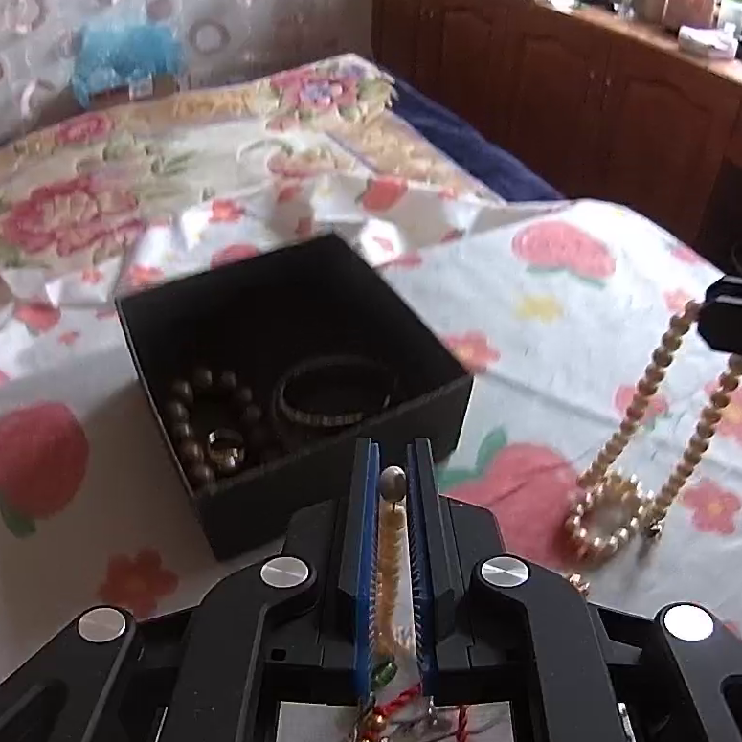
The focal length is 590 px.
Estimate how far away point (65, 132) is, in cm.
112.8
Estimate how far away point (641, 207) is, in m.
1.439
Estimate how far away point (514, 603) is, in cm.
7.2
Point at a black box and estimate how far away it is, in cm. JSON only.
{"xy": [251, 512], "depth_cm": 21.5}
